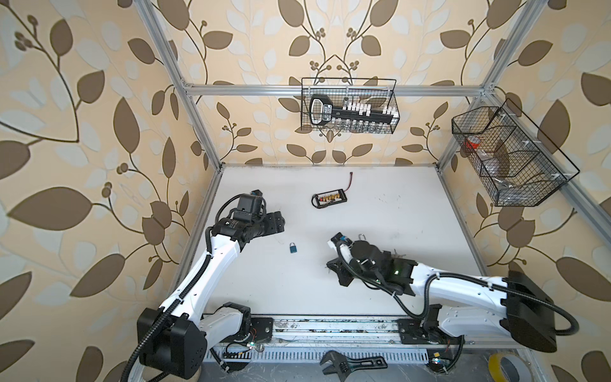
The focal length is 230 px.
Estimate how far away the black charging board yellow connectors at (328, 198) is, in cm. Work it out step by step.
Opposite edges: (311, 202), (346, 194)
Actual span ~ 16.5 cm
Apparent span = sqrt((346 - 311)**2 + (202 - 194)**2) = 36 px
Depth = focal length * actual span / apparent span = 230 * 16.5 / 36 = 105.4 cm
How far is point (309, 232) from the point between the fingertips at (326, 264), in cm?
12.8
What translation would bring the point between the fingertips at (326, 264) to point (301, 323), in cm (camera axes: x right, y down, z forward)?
-8.3, 19.5, -0.1
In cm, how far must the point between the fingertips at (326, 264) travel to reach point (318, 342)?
23.6
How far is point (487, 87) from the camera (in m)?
0.91
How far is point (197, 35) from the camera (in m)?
0.81
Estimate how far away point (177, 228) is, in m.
0.93
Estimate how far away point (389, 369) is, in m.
0.69
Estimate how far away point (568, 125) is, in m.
0.64
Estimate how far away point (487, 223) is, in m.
0.94
